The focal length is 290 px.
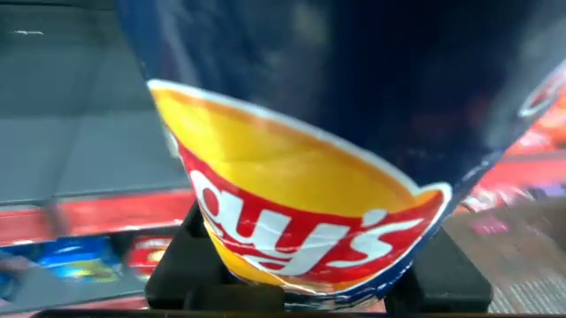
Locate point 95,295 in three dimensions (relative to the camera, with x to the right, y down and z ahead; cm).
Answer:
(-38.2, 28.1, 58.2)

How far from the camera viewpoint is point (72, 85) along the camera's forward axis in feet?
1.313

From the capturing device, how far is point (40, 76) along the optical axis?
40.5 centimetres

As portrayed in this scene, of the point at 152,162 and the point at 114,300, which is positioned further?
the point at 114,300

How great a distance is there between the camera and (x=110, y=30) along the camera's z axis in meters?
0.446

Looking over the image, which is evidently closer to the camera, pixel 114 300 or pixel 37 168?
pixel 37 168

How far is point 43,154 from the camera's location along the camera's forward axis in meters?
0.327

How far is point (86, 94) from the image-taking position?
0.394 meters

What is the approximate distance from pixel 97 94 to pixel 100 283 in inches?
16.46

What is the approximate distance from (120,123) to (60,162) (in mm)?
79

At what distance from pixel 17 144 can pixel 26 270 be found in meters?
0.426

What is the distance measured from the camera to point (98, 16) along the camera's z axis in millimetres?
432

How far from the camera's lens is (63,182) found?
0.308 m

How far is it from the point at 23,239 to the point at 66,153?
3.88 inches

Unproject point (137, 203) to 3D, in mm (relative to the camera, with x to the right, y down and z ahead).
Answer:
(-156, 50, 309)

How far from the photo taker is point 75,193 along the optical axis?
30.2 centimetres

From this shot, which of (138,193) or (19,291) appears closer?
(138,193)

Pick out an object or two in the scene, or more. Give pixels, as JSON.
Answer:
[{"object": "blue chip canister", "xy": [354, 132]}]
